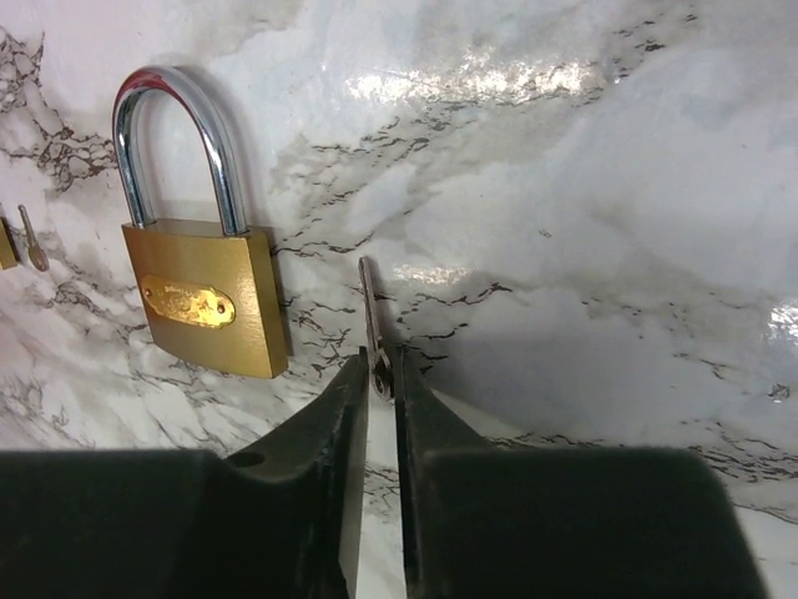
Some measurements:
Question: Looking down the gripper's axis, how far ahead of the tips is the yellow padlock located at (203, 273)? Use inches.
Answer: It's 1.1 in.

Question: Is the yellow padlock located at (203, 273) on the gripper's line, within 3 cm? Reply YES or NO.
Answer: NO

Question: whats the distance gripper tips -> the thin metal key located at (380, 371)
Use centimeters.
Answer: 0.5 cm in a straight line.

